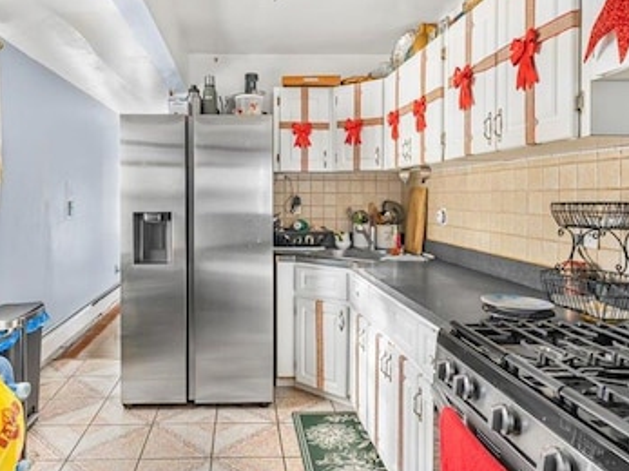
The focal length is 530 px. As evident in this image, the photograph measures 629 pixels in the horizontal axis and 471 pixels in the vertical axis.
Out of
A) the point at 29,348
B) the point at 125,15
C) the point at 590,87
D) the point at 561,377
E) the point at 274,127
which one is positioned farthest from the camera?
the point at 274,127

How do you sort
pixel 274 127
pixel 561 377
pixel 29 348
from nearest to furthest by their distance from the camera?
1. pixel 561 377
2. pixel 29 348
3. pixel 274 127

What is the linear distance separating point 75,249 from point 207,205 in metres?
2.04

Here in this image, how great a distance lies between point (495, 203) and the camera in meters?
2.78

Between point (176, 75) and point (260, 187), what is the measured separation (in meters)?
1.13

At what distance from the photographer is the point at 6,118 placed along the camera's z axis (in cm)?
315

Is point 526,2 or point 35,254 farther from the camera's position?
point 35,254

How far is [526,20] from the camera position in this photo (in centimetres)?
179

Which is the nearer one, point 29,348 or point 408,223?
point 29,348

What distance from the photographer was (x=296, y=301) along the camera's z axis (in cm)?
342

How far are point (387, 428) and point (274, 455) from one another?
2.09 ft

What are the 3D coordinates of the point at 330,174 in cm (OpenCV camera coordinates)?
(11, -47, 396)

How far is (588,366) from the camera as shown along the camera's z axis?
4.19 ft

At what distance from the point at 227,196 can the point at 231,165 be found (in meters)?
0.19

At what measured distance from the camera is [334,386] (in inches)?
129

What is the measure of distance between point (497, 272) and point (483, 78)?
3.33 feet

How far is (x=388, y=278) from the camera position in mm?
2676

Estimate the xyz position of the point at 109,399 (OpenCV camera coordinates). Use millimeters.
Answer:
(-1307, 1031, 3299)

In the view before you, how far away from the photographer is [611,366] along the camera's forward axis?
1.27 m

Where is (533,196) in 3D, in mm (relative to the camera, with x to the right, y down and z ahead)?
(957, -183, 2440)

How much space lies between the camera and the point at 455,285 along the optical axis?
2517 mm

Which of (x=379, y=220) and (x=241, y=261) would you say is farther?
(x=379, y=220)

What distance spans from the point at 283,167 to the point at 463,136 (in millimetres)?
1588
